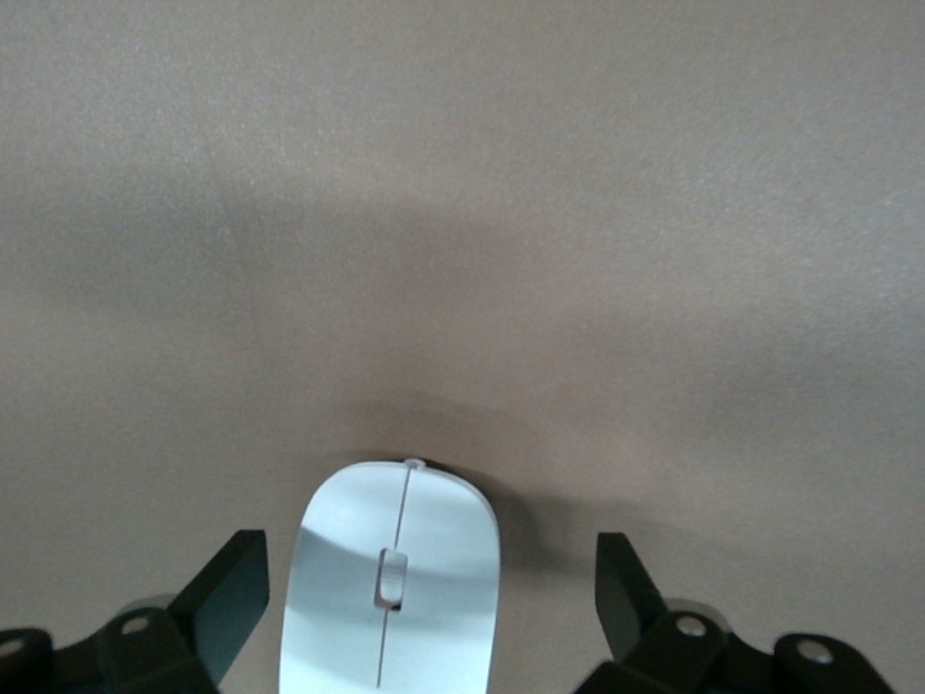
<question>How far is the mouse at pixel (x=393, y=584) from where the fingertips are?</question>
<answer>2.4 cm.</answer>
